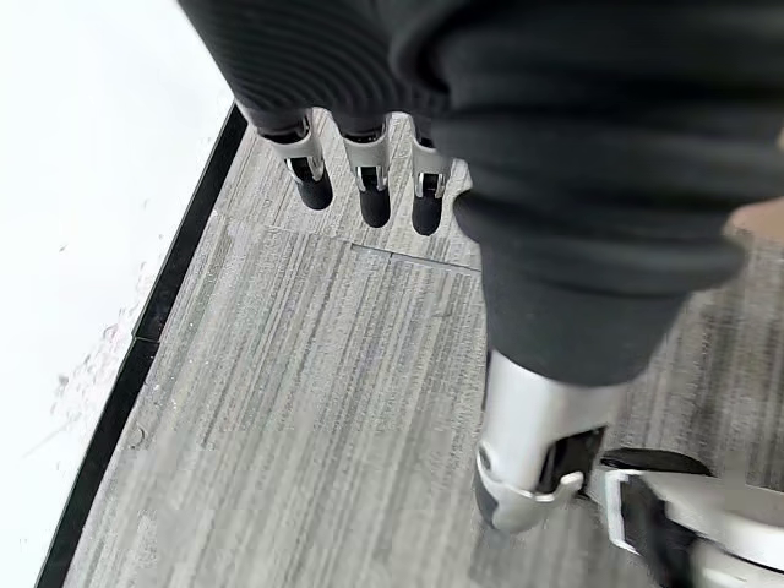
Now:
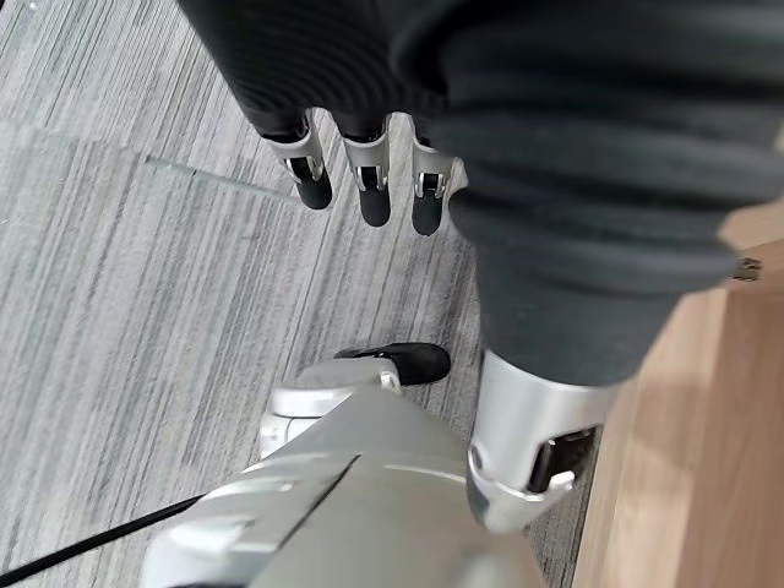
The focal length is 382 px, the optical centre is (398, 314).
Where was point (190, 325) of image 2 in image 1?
[384, 404]
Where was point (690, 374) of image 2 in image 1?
out of view
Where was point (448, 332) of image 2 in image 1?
[706, 438]
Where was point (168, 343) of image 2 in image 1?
[363, 422]
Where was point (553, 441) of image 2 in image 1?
on the gripper
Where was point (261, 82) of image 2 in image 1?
on the gripper
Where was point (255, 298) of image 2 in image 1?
[448, 379]
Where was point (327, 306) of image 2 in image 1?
hidden
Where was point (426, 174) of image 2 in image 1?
on the gripper
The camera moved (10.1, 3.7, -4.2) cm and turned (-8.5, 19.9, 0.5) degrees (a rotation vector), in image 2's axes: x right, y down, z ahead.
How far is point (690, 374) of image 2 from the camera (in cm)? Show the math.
Same point in image 1: out of view, so can't triangulate
Depth ≈ 51.7 cm
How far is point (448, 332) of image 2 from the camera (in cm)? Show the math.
Same point in image 1: (706, 438)
Lens distortion: small
With the camera's turn undone = (706, 438) rotated by (8.5, -19.9, -0.5) degrees = (524, 360)
Parallax in x = 524 - 448 = 76 px
Pixels from centre = 524 - 398 = 126 px
Depth = (focal length * move right - pixels from centre * move ahead) / parallax = (382 * 10.1 - 126 * (-4.2)) / 76 = (3858.2 - (-529.2)) / 76 = 4387.4 / 76 = 57.7 cm
